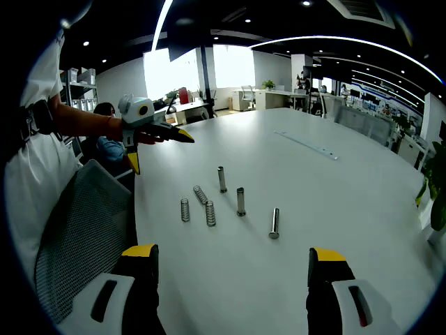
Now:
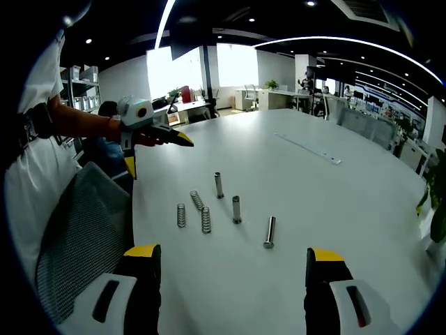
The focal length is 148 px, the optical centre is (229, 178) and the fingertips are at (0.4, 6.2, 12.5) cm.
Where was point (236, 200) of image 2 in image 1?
[241, 192]
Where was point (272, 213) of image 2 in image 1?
[276, 205]
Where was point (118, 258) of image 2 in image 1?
[118, 256]
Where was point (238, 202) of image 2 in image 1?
[243, 193]
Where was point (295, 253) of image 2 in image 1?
[298, 246]
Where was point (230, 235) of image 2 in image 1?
[234, 228]
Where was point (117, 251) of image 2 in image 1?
[118, 249]
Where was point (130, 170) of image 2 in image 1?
[133, 165]
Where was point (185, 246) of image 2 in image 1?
[189, 240]
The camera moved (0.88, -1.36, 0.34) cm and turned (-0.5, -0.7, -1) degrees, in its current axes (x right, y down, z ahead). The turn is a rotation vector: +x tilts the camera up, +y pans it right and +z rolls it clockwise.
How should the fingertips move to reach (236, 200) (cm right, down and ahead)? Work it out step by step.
Match in image 1: (241, 192)
Lens distortion: small
Without the rotation = (241, 192) rotated by (0.5, 0.7, 1) degrees = (243, 191)
Disparity in y = 191 − 200 = -9 px, too small to triangulate
Depth by eye ≈ 22.9 cm
Right of the camera = (x − centre x) × depth ÷ focal length = (236 − 229) × 22.9 ÷ 148 = 1.1 cm
Down from the camera = (y − centre y) × depth ÷ focal length = (200 − 178) × 22.9 ÷ 148 = 3.4 cm
From the fingertips = (right, down, depth) − fingertips = (1.1, 3.4, 22.9) − (0.4, 6.2, 12.5) = (0.7, -2.8, 10.4) cm
Is that point where the fingertips would close? no
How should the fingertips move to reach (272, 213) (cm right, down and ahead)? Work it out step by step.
Match in image 1: (276, 205)
Lens distortion: small
Without the rotation = (276, 205) rotated by (0.5, 0.7, 1) degrees = (277, 205)
Disparity in y = 205 − 213 = -8 px, too small to triangulate
Depth by eye ≈ 26.8 cm
Right of the camera ≈ 8.3 cm
Down from the camera ≈ 6.7 cm
From the fingertips = (right, down, depth) − fingertips = (8.3, 6.7, 26.8) − (0.4, 6.2, 12.5) = (7.9, 0.5, 14.3) cm
Is that point where the fingertips would close? no
